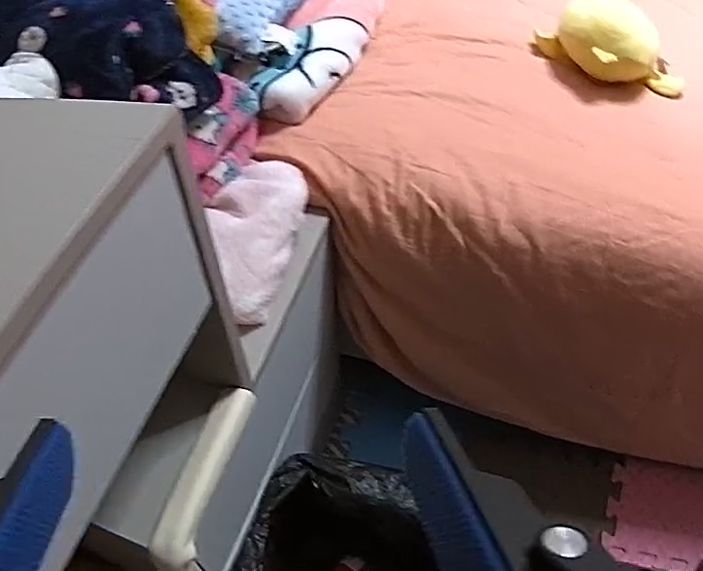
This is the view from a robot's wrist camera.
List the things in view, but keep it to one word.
Bedroom
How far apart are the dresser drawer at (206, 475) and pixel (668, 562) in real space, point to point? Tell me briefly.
Around 78.6 centimeters.
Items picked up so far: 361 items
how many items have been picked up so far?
361 items have been picked up so far.
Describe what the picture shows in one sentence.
A gripper is held over a black-bagged bin beside grey furniture, next to a bed with an orange cover, a yellow plush toy and a pile of soft fabrics.
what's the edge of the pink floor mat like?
Interlocking puzzle-style teeth
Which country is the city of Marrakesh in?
Marrakesh is in Morocco.
